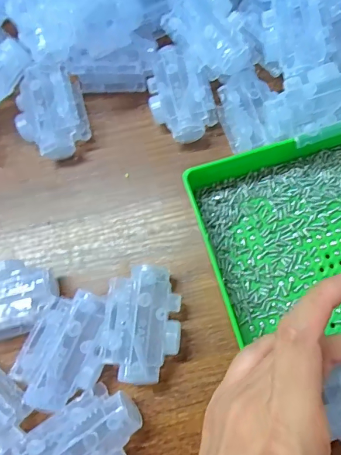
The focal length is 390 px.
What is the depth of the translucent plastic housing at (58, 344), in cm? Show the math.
Endpoints: (98, 295), (33, 409)
True size ≈ 8.0 cm
Size in the image = √((98 − 33)² + (409 − 295)²) = 131 px
Distance = focal length × true size ÷ size in the image = 390 × 8.0 ÷ 131 = 23.8 cm
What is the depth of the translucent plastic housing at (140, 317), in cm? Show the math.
Endpoints: (149, 264), (132, 384)
True size ≈ 7.6 cm
Size in the image = √((149 − 132)² + (384 − 264)²) = 121 px
Distance = focal length × true size ÷ size in the image = 390 × 7.6 ÷ 121 = 24.5 cm
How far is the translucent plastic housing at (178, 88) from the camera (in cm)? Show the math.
Endpoints: (176, 46), (176, 140)
True size ≈ 7.0 cm
Size in the image = 140 − 46 = 94 px
Distance = focal length × true size ÷ size in the image = 390 × 7.0 ÷ 94 = 29.0 cm
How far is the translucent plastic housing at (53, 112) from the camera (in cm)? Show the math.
Endpoints: (53, 64), (53, 160)
True size ≈ 7.1 cm
Size in the image = 160 − 64 = 96 px
Distance = focal length × true size ÷ size in the image = 390 × 7.1 ÷ 96 = 28.8 cm
